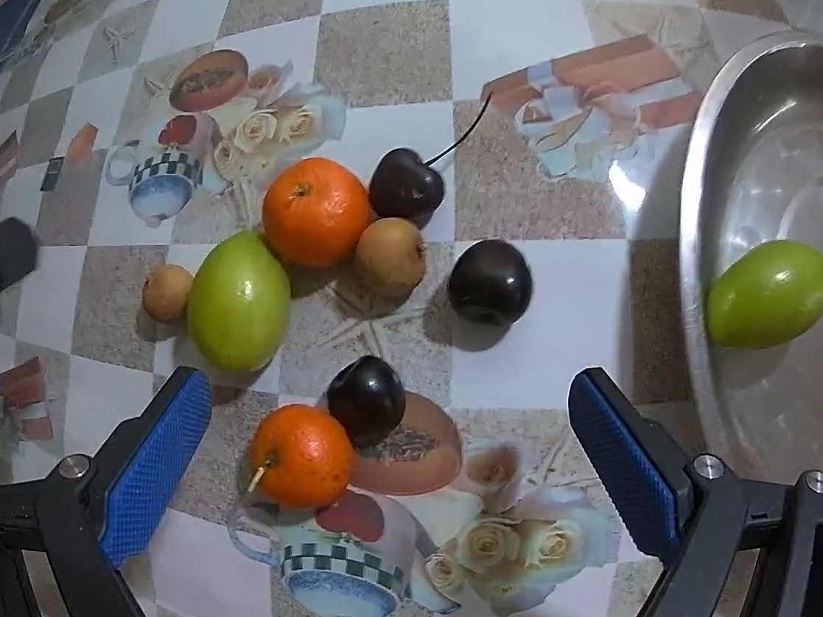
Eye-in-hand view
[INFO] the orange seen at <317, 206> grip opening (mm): 37
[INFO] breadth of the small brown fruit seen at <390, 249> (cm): 2.4
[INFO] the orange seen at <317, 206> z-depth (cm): 15.1
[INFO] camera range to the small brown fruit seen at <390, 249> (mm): 150
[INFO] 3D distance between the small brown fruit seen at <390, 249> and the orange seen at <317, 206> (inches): 1.1
